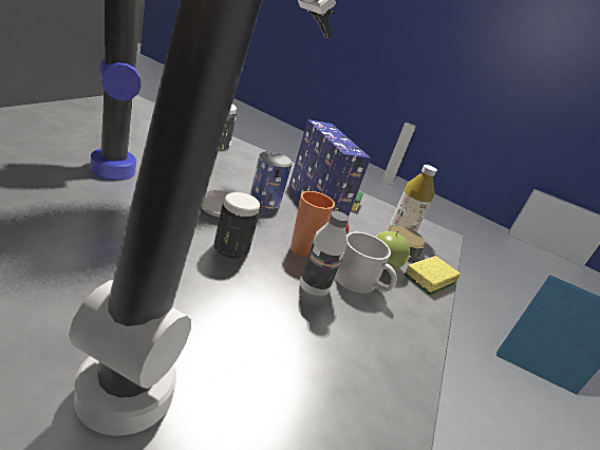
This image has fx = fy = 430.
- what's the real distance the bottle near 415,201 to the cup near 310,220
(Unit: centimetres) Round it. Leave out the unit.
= 31
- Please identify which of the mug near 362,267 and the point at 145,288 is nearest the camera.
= point at 145,288
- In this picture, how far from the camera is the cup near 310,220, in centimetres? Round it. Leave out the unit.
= 77
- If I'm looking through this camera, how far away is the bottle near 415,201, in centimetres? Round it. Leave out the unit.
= 95
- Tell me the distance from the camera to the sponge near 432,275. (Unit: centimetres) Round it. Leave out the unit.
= 84
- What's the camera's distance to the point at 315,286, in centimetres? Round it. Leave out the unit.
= 72
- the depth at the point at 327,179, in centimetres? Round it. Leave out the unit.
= 91
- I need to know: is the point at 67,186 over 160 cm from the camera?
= No
